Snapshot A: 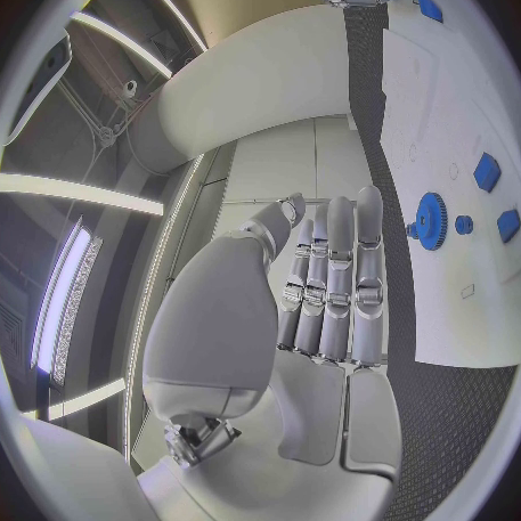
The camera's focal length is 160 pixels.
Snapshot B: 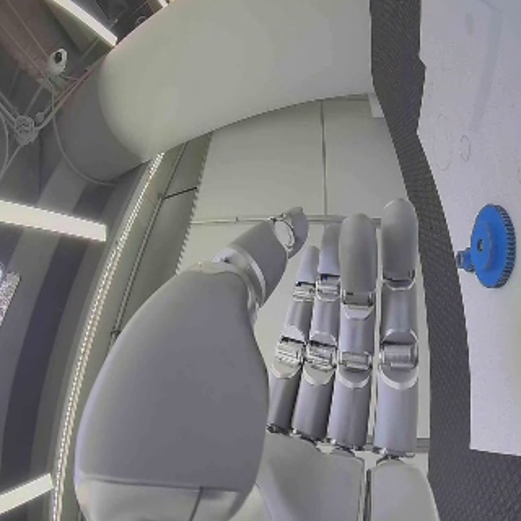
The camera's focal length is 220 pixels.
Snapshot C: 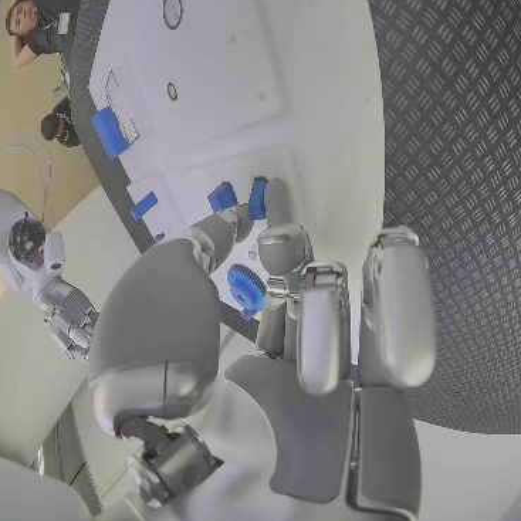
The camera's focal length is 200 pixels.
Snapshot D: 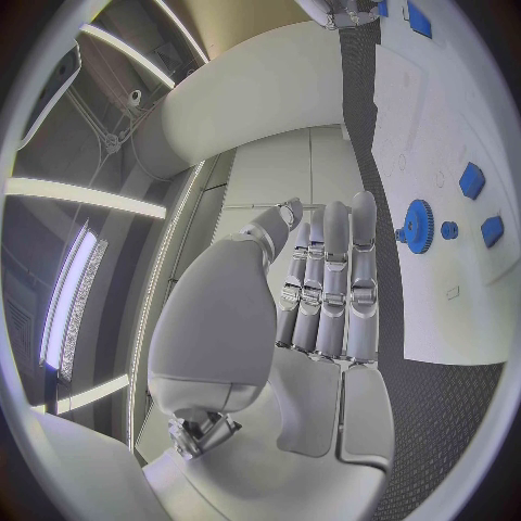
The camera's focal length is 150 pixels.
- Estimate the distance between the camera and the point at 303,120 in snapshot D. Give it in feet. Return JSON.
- {"estimate_ft": 3.6}
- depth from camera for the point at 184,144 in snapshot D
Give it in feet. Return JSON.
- {"estimate_ft": 4.2}
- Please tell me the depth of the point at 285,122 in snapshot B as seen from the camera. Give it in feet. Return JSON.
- {"estimate_ft": 5.1}
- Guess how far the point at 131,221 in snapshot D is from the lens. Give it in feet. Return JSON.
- {"estimate_ft": 3.9}
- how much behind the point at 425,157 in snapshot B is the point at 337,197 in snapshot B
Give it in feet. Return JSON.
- {"estimate_ft": 2.9}
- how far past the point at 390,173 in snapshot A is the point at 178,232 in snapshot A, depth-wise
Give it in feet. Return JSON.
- {"estimate_ft": 4.7}
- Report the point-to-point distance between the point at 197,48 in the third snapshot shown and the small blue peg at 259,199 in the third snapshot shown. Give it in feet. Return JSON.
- {"estimate_ft": 0.3}
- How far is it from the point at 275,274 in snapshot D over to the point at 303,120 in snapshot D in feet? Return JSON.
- {"estimate_ft": 3.7}
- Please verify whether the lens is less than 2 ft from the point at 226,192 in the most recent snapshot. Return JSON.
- {"estimate": false}
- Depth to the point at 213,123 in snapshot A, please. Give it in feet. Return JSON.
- {"estimate_ft": 4.0}
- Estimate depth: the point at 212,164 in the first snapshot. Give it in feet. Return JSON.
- {"estimate_ft": 7.0}
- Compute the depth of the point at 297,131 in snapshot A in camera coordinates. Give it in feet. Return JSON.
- {"estimate_ft": 4.5}
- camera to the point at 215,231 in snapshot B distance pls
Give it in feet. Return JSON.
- {"estimate_ft": 4.3}
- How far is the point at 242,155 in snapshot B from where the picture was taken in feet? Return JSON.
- {"estimate_ft": 5.0}
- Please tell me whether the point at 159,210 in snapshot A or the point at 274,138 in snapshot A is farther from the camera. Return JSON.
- {"estimate": "point at 274,138 in snapshot A"}
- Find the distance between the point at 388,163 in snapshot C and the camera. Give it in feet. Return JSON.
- {"estimate_ft": 0.3}
